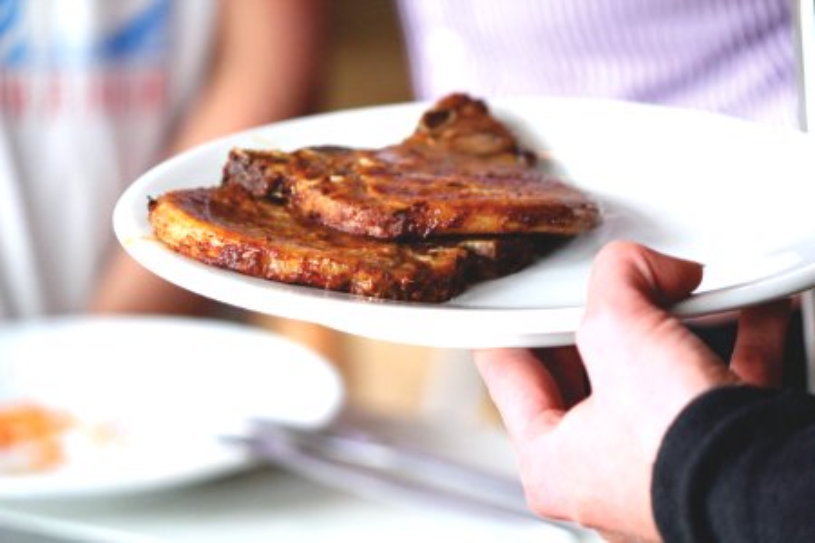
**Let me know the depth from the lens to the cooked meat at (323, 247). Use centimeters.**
78.8

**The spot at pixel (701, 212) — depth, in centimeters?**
84.5

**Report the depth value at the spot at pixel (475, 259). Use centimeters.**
80.8

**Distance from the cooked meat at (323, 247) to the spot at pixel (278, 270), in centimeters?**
2.5

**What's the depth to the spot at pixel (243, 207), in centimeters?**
83.9

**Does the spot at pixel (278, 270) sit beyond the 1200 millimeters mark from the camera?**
no

